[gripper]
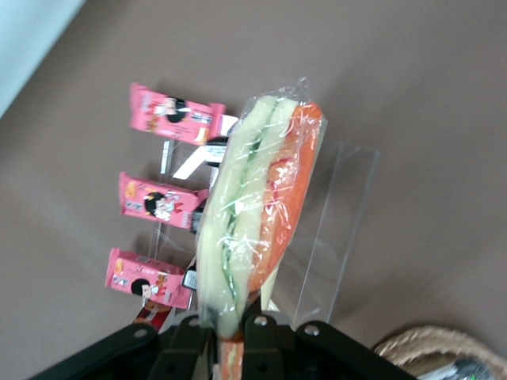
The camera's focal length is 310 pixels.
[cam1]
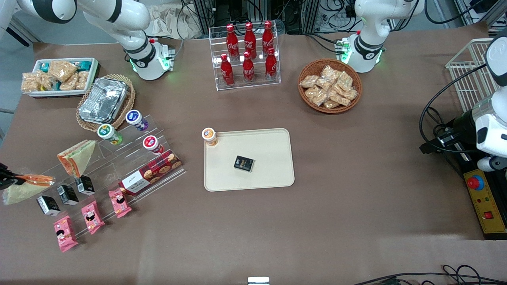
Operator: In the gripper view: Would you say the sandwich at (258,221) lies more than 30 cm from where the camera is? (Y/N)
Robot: N
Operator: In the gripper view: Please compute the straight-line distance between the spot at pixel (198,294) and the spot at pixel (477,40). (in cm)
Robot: 45.0 cm
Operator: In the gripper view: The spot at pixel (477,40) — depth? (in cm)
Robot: 37.6 cm
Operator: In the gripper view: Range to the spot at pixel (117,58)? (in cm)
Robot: 42.4 cm
